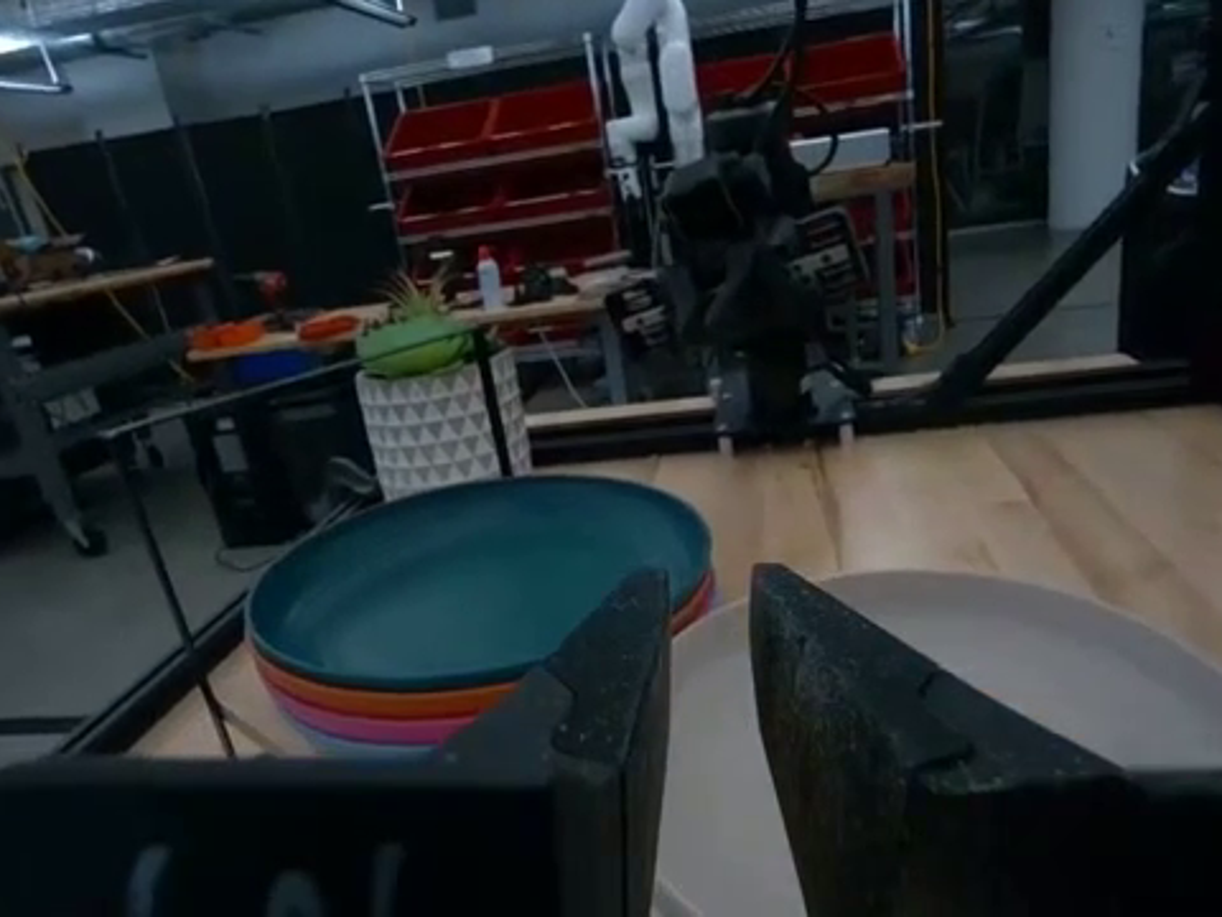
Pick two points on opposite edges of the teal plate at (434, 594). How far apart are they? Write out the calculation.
Real span ≈ 19.6 cm
Edges: (249, 617), (707, 551)
Span in the image = √((707 − 249)² + (617 − 551)²) = 463 px
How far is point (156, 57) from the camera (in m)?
4.564
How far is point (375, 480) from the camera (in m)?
0.736
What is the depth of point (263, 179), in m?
4.335
